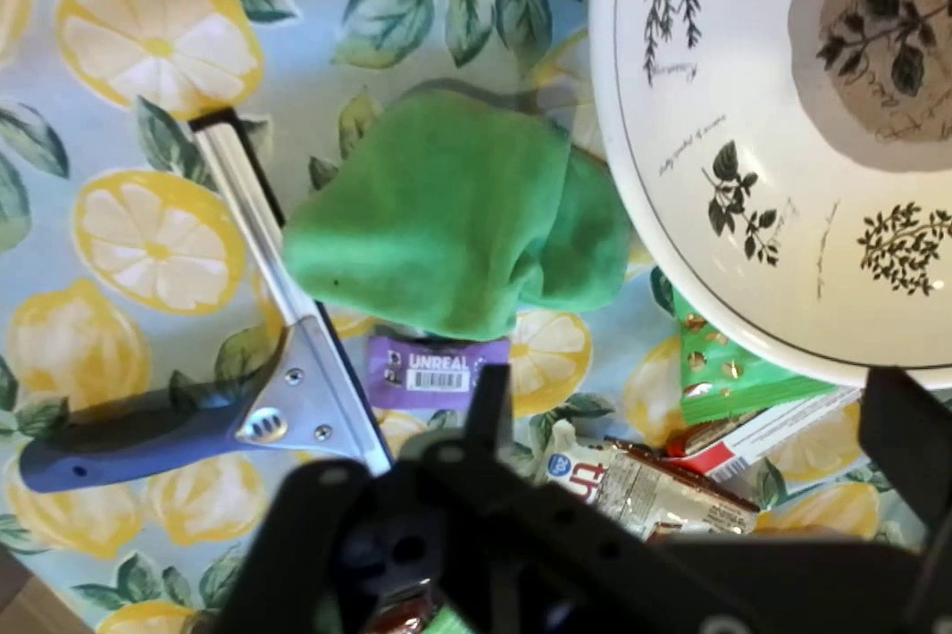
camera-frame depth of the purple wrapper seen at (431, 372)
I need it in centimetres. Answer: 35.0 centimetres.
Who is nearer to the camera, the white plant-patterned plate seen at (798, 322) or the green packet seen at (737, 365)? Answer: The white plant-patterned plate.
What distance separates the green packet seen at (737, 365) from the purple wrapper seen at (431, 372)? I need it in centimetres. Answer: 16.5 centimetres.
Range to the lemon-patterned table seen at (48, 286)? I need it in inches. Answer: 12.6 inches.
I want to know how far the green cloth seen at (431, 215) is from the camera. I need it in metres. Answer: 0.284 metres.
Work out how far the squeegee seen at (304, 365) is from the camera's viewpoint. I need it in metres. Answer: 0.337 metres.
